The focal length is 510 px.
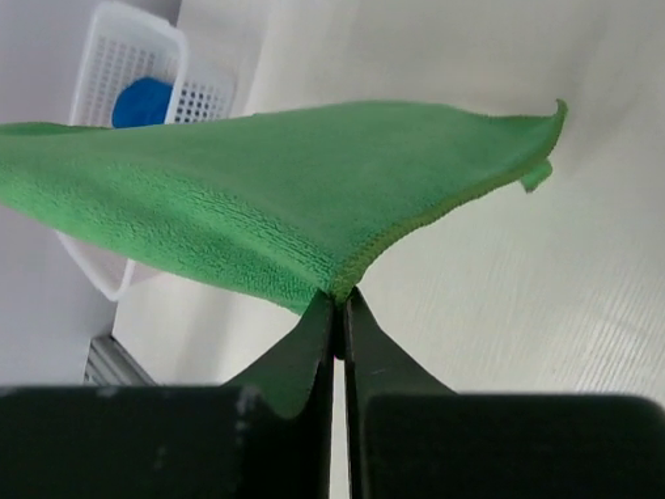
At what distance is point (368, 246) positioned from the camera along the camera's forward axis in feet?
0.51

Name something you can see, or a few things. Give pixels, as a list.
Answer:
- green towel (251,177)

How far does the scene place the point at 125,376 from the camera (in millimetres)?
857

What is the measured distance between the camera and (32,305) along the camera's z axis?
832 mm

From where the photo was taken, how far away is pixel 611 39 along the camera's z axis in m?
0.37

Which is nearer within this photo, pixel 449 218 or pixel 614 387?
pixel 614 387

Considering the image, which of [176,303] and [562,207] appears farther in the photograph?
[176,303]

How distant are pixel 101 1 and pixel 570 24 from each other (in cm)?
64.2

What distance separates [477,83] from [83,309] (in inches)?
29.92

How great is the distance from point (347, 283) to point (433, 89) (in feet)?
1.24

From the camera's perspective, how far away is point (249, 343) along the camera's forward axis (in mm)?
651

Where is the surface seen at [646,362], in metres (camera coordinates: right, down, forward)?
(0.222, 0.080, 0.360)

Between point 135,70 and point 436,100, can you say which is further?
point 135,70

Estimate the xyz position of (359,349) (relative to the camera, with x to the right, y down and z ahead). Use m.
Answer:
(0.005, 0.018, 0.097)

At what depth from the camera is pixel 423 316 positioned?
0.48m

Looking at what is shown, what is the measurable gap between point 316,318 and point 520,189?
0.35 m

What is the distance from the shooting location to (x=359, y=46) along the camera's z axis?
53.0cm

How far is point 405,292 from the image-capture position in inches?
19.49
